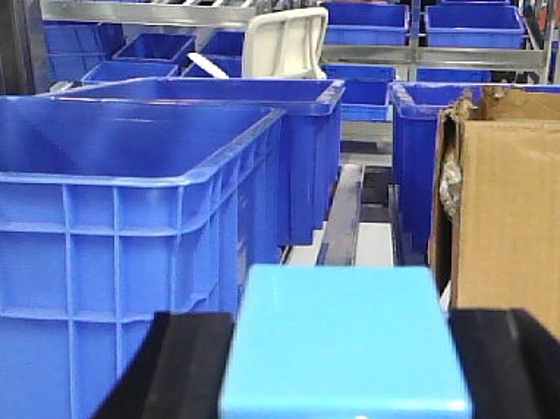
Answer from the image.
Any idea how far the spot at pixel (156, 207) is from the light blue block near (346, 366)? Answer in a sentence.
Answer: It's about 315mm.
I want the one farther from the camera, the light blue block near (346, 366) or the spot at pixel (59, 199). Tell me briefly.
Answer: Probably the spot at pixel (59, 199).
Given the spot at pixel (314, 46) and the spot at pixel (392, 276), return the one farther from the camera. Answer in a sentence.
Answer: That would be the spot at pixel (314, 46).
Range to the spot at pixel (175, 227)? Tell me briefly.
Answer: Roughly 404mm from the viewpoint.
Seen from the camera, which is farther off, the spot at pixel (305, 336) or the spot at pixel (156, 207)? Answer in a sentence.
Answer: That would be the spot at pixel (156, 207).
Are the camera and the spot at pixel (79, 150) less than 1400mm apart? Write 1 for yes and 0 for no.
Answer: 1
